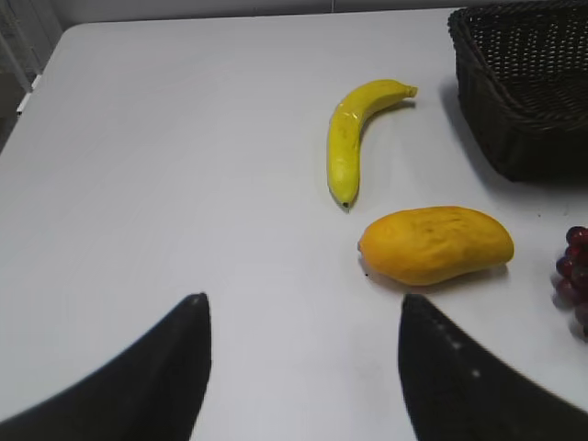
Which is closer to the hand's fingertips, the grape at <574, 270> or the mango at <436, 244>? The mango
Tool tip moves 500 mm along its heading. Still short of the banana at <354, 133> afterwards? No
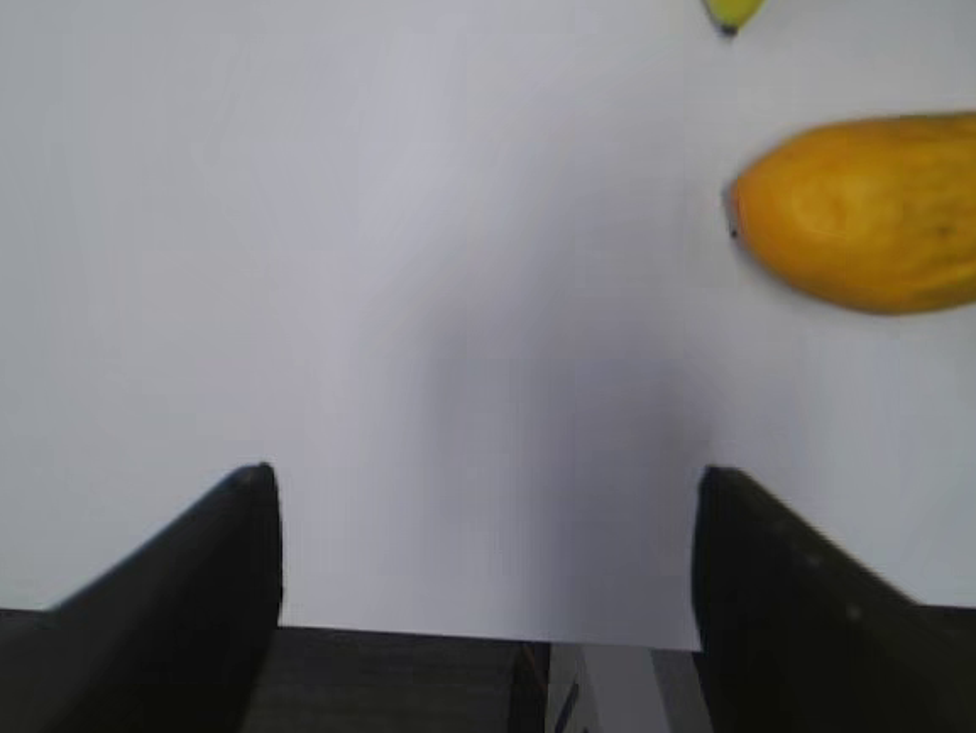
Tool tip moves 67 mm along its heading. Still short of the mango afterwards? Yes
